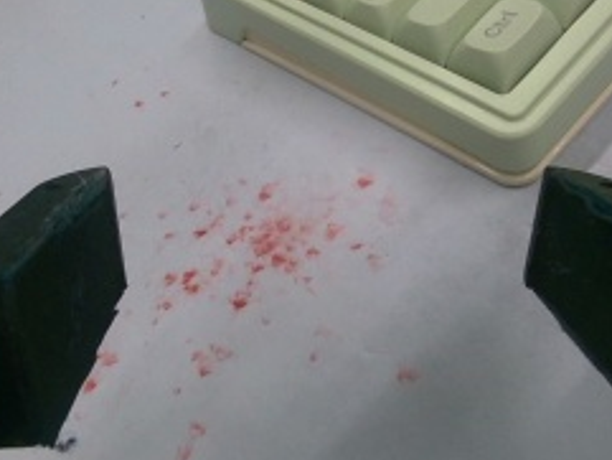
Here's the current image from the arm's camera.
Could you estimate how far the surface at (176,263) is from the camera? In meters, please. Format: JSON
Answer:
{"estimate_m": 0.174}
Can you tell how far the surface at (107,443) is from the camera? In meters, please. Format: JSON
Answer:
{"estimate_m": 0.151}
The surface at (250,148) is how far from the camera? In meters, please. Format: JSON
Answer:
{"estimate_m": 0.186}
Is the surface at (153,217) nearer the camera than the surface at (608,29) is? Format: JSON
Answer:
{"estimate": false}
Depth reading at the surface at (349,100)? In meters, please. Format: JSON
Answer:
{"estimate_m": 0.178}
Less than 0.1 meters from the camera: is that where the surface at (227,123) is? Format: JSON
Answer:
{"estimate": false}
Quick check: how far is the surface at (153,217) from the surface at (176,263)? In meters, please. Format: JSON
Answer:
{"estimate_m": 0.023}
